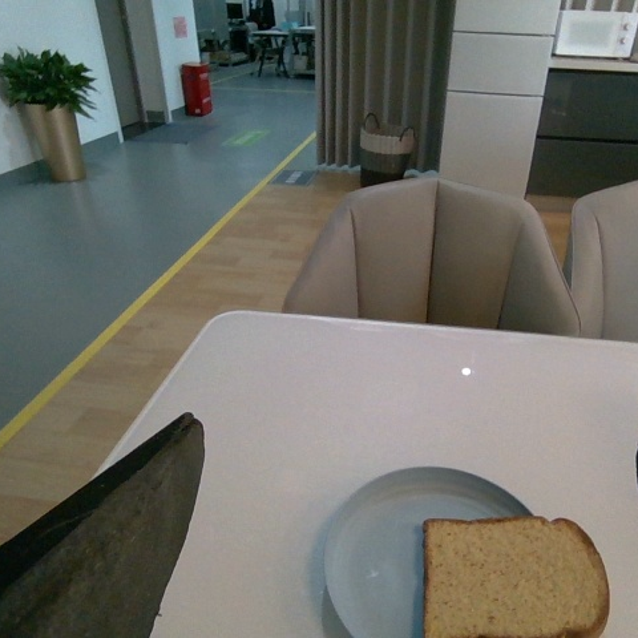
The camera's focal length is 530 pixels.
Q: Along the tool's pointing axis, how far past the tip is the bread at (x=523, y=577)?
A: About 18.1 cm along the axis.
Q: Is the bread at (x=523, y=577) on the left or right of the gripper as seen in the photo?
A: Right for the bread at (x=523, y=577).
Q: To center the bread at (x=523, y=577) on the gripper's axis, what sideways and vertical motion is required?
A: Move the gripper 11.1 cm to the right and 30.7 cm down.
